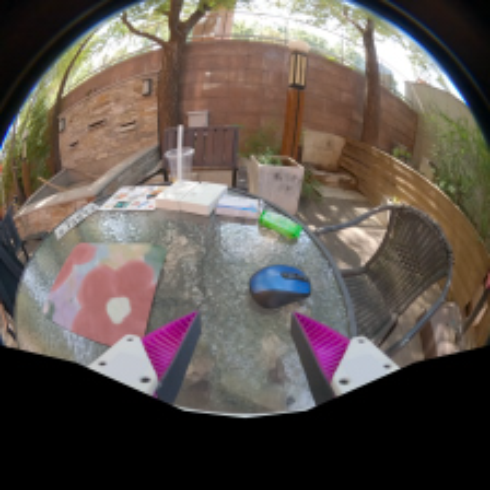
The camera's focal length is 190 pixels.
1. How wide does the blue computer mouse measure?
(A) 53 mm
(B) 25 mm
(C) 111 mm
(A) 53 mm
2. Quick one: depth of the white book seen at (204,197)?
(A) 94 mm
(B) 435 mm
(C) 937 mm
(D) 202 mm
(B) 435 mm
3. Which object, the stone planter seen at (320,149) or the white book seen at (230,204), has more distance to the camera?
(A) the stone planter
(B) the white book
(A) the stone planter
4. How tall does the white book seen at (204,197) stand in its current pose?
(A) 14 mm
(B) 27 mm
(B) 27 mm
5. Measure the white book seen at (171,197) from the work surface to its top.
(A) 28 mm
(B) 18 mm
(A) 28 mm
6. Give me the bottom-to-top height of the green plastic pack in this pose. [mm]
20 mm
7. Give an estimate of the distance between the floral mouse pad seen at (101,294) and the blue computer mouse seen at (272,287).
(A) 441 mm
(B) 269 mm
(B) 269 mm
